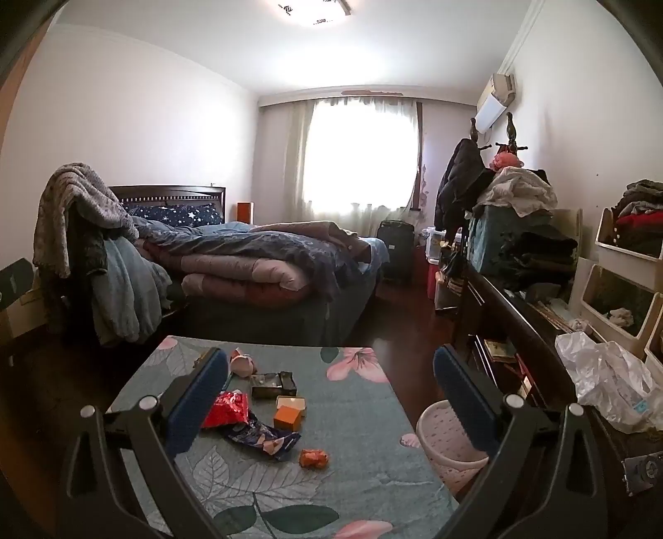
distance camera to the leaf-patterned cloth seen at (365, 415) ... 41.1 cm
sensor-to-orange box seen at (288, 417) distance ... 35.5 cm
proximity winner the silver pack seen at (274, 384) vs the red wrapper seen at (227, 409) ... the red wrapper
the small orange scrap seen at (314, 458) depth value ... 29.3 cm
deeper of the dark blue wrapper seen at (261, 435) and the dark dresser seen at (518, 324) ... the dark dresser
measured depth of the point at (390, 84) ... 254.1 cm
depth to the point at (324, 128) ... 308.0 cm
